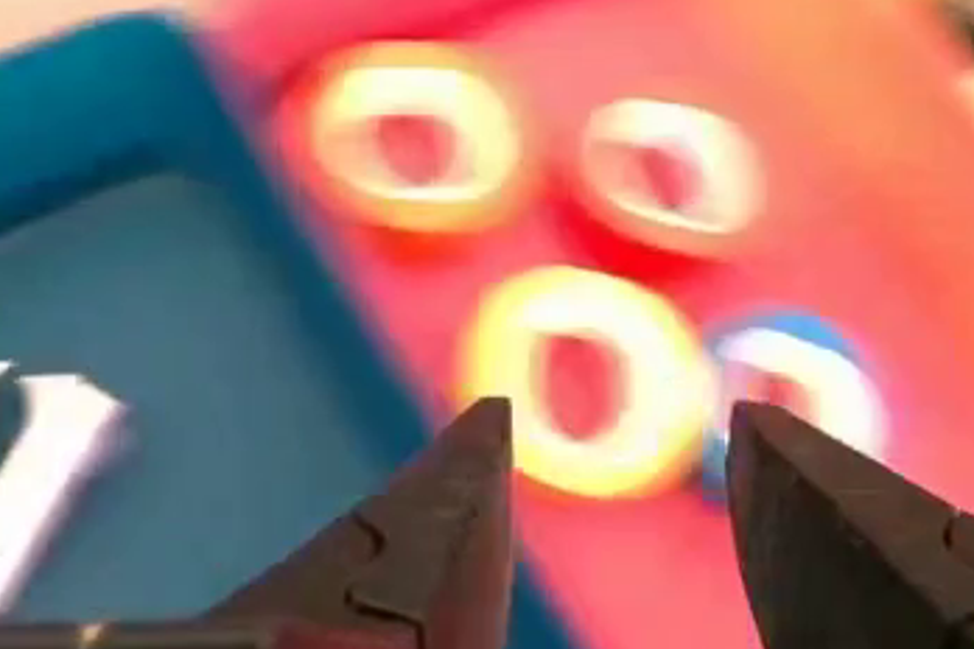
Would you say the yellow tape roll located at x=552, y=303 is less than 8.8 cm from the gripper's fingertips?
A. No
B. Yes
A.
